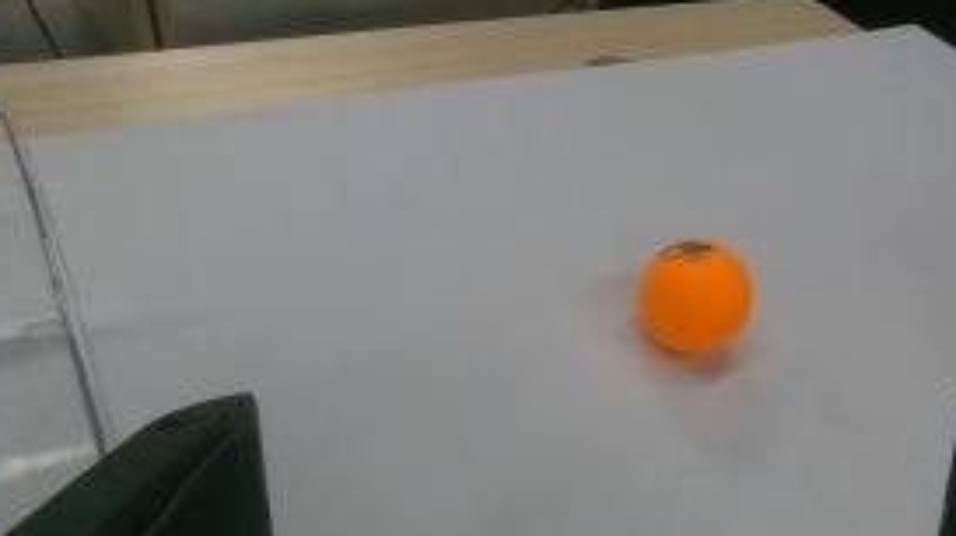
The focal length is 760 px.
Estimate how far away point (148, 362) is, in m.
0.236
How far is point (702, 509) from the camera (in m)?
0.235
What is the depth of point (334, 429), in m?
0.232
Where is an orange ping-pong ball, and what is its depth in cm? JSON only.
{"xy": [695, 296], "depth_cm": 25.4}
